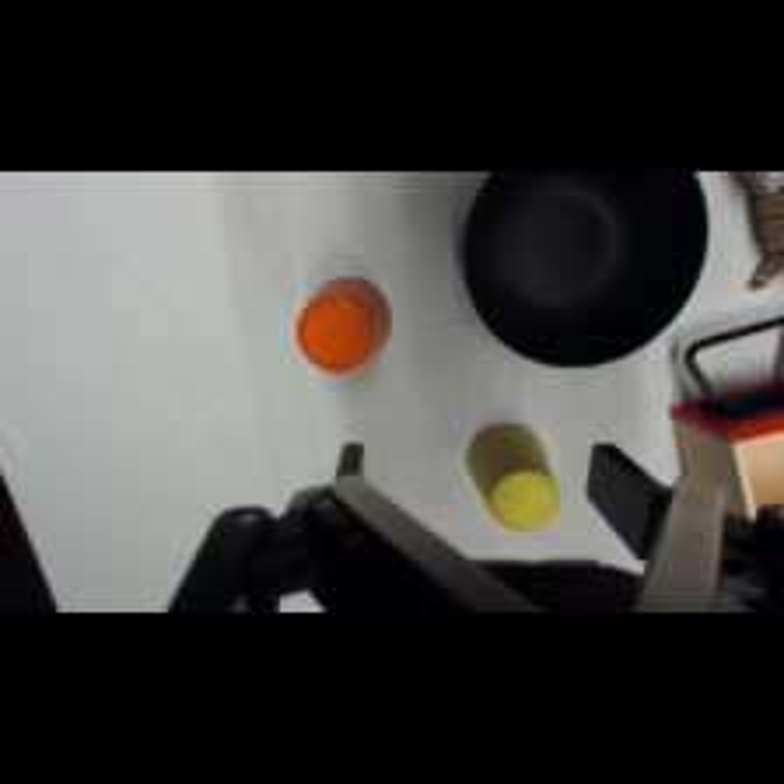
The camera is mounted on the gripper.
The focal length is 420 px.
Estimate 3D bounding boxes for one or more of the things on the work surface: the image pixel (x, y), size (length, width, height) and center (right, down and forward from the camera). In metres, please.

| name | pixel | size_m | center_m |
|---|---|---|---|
| orange cup | [348, 320] | [0.067, 0.064, 0.084] | [-0.033, -0.058, 0.355] |
| yellow cup | [509, 467] | [0.069, 0.066, 0.083] | [0.106, 0.073, 0.387] |
| black bowl | [561, 267] | [0.171, 0.150, 0.058] | [0.146, -0.103, 0.347] |

